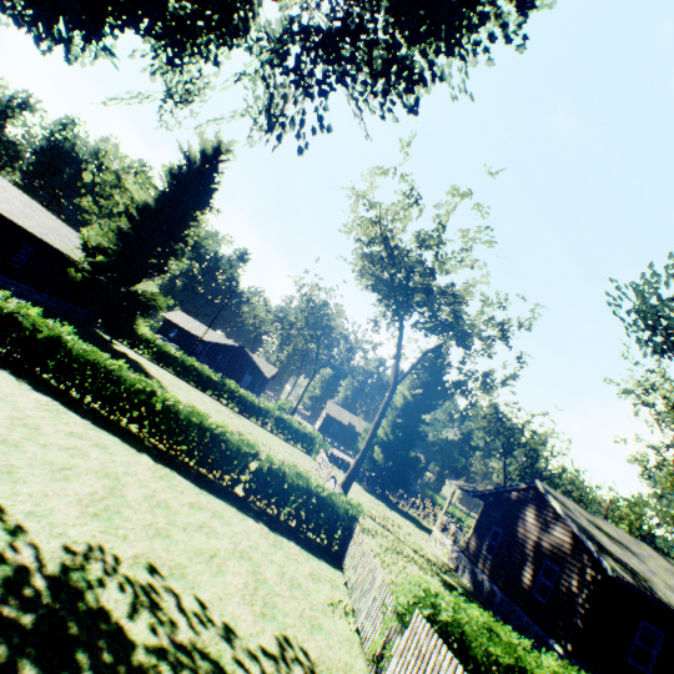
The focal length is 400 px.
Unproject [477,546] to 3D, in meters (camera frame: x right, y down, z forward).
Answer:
(8.29, 12.30, 23.85)

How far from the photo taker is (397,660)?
7603 mm

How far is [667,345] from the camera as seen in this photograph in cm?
1517

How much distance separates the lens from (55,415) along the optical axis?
40.2 ft

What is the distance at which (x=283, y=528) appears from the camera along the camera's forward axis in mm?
14238

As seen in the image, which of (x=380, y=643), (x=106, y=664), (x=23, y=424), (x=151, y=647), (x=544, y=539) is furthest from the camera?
(x=544, y=539)

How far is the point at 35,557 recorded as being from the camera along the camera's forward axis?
20.8ft

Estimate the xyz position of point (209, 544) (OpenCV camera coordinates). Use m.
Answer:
(-3.12, 5.05, 9.95)

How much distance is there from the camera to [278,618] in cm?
860

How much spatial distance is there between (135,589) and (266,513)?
811cm

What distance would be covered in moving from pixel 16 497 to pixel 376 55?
477 inches

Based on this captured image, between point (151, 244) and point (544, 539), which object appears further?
point (151, 244)

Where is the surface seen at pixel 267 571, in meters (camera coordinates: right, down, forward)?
(-1.77, 5.95, 10.40)

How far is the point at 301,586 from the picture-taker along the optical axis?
35.0 ft

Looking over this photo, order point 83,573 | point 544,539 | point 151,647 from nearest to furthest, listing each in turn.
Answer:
point 151,647
point 83,573
point 544,539

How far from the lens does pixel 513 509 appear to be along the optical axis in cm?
2252

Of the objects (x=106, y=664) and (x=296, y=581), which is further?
(x=296, y=581)

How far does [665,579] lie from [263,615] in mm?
18368

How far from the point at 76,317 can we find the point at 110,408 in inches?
1153

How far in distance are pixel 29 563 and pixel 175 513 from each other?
14.9ft

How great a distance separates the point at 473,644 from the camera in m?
7.90

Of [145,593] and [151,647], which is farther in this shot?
[145,593]

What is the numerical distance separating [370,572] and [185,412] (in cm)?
825
